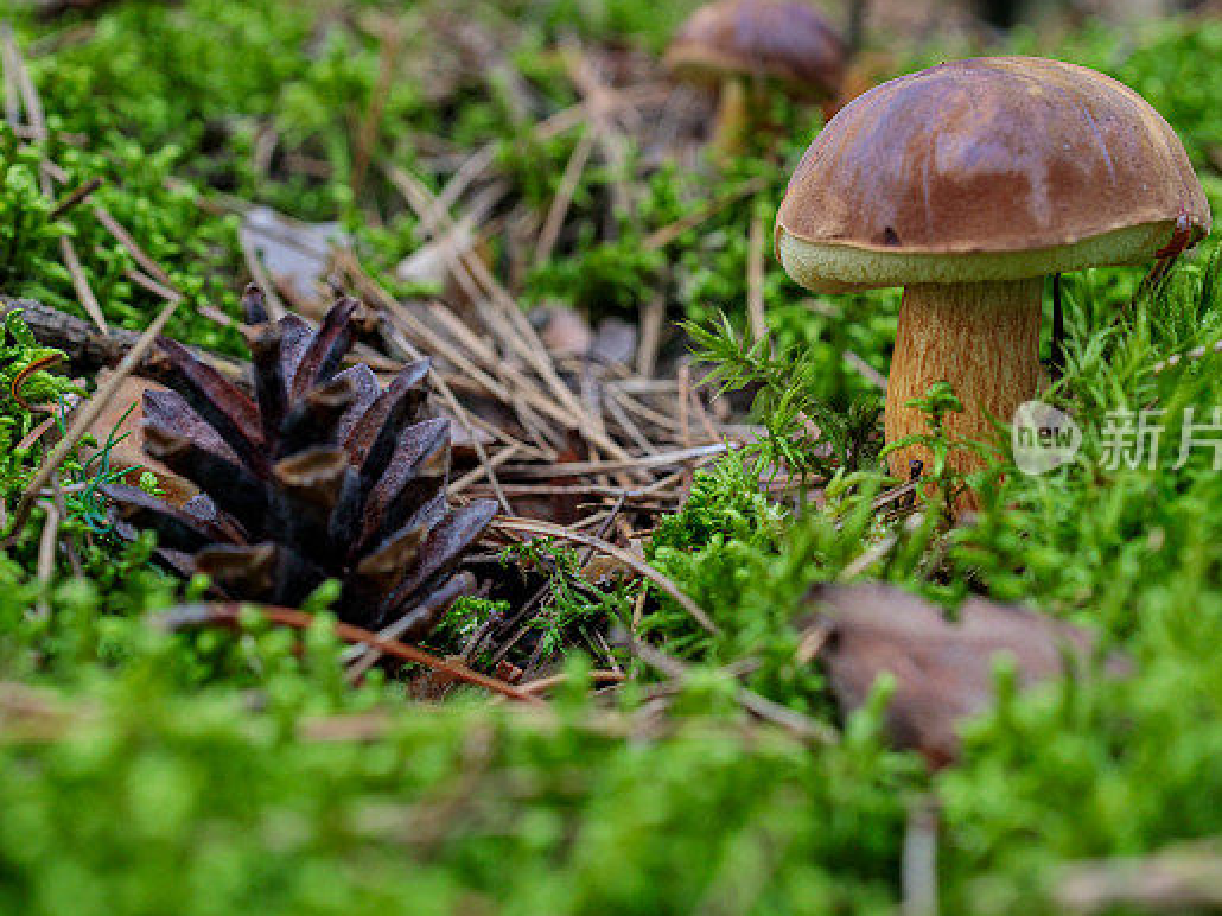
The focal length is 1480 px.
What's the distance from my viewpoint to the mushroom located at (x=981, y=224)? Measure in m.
0.185 m.
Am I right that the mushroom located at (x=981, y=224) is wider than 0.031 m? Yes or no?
Yes.
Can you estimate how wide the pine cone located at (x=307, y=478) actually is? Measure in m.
0.049 m.
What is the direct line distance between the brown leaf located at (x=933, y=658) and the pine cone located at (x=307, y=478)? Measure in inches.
3.0 in.
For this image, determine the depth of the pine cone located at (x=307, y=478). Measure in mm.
181 mm.
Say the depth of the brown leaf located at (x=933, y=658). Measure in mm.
162 mm.
